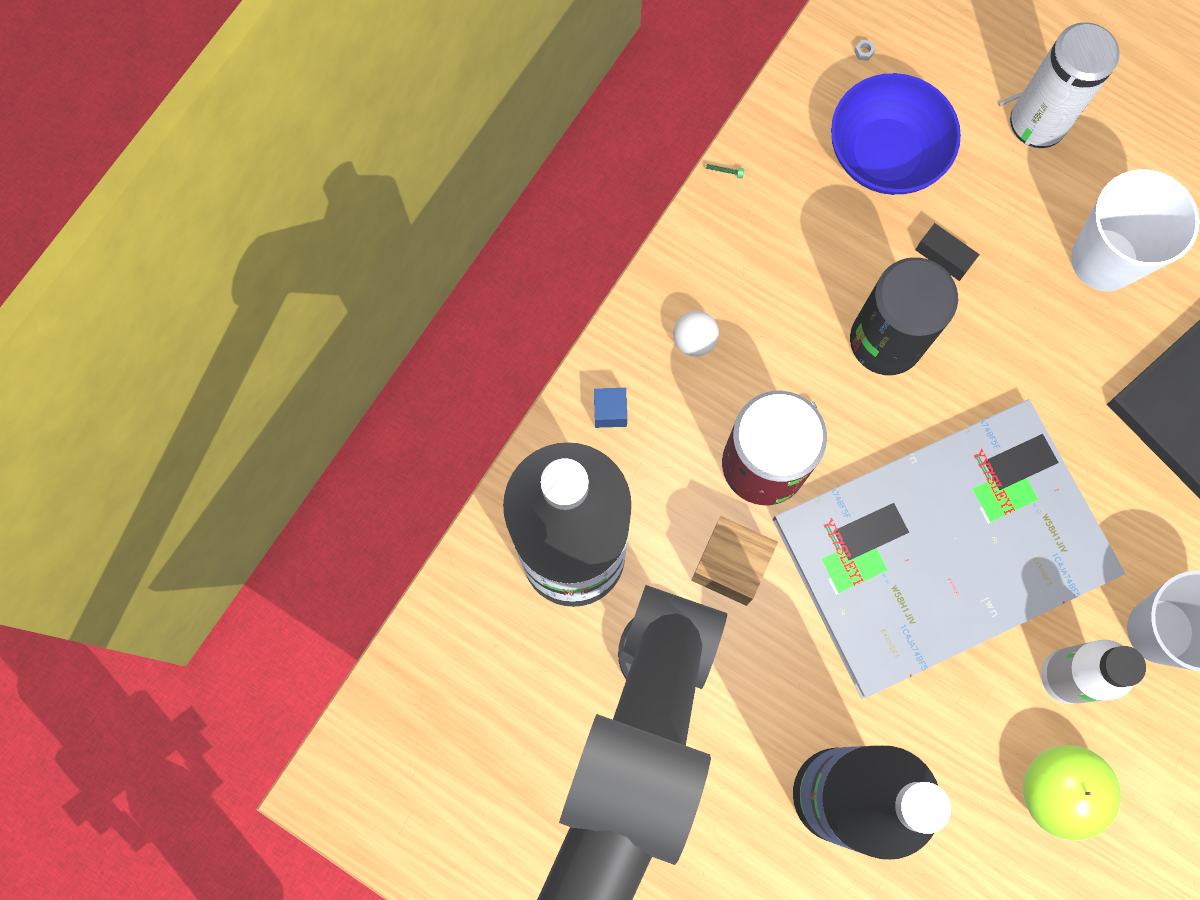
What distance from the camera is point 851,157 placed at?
1221mm

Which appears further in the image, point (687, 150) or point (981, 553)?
point (687, 150)

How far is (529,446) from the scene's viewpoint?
1.17 metres

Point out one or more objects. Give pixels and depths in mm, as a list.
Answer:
- cube [610, 407]: 1147 mm
- can [773, 447]: 1055 mm

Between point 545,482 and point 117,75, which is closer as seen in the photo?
point 545,482

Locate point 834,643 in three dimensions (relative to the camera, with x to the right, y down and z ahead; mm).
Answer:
(197, 163, 1129)

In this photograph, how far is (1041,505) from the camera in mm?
1137

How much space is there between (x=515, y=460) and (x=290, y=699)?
75.9 cm

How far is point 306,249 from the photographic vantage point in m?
1.36

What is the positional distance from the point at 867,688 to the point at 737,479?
202mm

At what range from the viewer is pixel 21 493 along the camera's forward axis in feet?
3.69

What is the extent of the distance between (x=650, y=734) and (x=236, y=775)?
1203mm

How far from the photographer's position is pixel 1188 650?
112.0 centimetres

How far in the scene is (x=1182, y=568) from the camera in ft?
3.75

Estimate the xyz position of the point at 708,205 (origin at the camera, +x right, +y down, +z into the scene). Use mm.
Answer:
(98, -222, 1218)

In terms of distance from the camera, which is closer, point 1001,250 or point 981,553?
point 981,553

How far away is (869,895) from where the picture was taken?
3.557 feet

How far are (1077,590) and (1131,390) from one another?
0.625 ft
